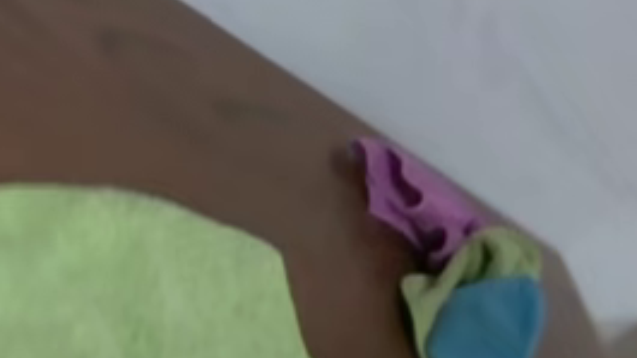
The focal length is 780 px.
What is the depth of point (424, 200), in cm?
67.7
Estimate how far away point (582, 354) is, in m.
0.936
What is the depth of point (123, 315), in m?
0.385
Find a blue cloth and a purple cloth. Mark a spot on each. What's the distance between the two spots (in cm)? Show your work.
Blue cloth: pixel (481, 344), depth ~ 57.8 cm
Purple cloth: pixel (417, 200), depth ~ 69.0 cm
Offset in the image plane ~ 11.7 cm
Depth offset = 69.0 - 57.8 = 11.2 cm
Straight-line distance = sqrt(offset in the image plane**2 + depth offset**2) = sqrt(11.7**2 + 11.2**2) = 16.2 cm
